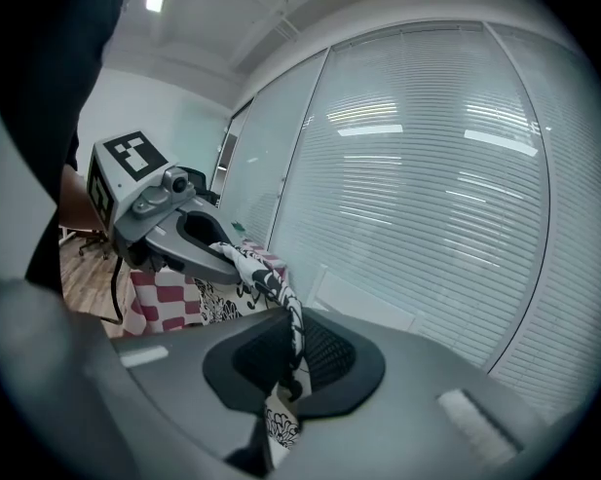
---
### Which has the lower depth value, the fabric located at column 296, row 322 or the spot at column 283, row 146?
the fabric located at column 296, row 322

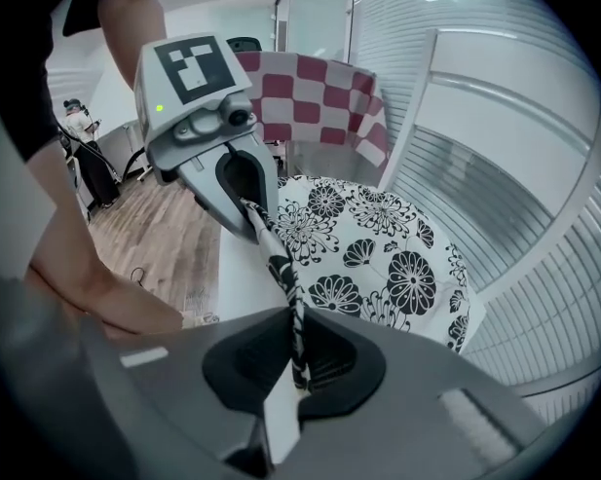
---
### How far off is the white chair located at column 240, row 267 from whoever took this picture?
182mm

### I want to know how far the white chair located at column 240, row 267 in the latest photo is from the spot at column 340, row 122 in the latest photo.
502mm

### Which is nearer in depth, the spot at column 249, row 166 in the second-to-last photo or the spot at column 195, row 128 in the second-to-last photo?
the spot at column 249, row 166 in the second-to-last photo

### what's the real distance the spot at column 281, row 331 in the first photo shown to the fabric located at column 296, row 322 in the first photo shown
19mm

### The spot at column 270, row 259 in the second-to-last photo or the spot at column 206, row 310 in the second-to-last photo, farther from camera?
the spot at column 270, row 259 in the second-to-last photo

